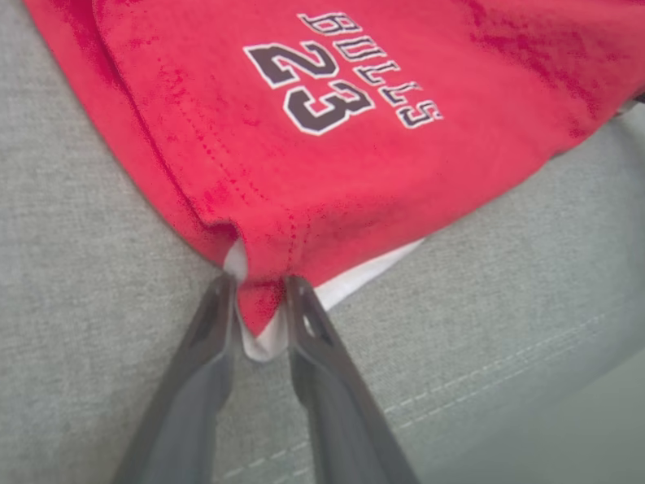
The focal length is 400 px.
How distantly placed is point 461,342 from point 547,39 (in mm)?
148

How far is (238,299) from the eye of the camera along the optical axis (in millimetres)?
97

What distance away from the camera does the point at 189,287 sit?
0.314ft

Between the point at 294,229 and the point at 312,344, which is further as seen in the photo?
the point at 294,229

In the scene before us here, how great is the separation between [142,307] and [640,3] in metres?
0.26

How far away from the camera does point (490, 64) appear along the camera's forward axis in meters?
0.18

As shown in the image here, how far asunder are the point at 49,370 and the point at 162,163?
55 millimetres

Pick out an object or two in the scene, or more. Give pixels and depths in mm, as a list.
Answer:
- hem (275,253): 101 mm

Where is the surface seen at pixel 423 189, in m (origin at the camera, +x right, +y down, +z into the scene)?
(0.031, -0.017, 0.133)

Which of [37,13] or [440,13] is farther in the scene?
[440,13]

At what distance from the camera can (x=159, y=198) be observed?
0.319 feet

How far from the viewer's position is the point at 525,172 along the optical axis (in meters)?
0.17

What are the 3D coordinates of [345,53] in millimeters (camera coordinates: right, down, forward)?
(8, -66, 141)

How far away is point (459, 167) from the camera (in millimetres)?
145

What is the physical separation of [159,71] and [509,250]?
0.14 m

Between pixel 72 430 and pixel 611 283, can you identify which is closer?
pixel 72 430

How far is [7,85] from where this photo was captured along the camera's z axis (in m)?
0.09

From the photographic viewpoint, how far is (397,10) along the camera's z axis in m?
0.17
